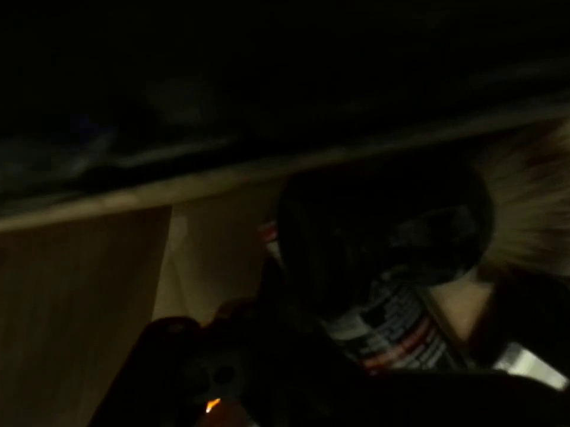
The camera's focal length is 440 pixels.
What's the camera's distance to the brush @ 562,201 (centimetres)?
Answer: 11.3 cm.
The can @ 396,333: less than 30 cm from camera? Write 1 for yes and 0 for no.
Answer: 1
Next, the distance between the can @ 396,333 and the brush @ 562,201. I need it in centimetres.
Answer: 5.9 cm.
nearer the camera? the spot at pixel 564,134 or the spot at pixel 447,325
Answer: The spot at pixel 564,134.
